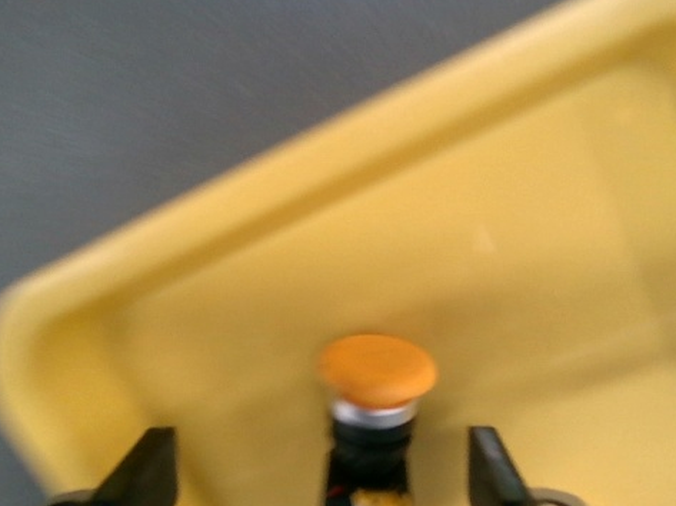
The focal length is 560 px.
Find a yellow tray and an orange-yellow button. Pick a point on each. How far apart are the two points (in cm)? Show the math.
Yellow tray: at (560, 210), depth ≈ 18.7 cm
Orange-yellow button: at (379, 372), depth ≈ 17.7 cm
Gap across the image ≈ 8.1 cm
Depth gap = 18.7 - 17.7 = 1.0 cm
Distance = sqrt(gap across the image^2 + depth gap^2) = sqrt(8.1^2 + 1.0^2) = 8.2 cm
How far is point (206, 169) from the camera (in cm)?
19.1
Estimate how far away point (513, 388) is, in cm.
20.5
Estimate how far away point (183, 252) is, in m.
0.173
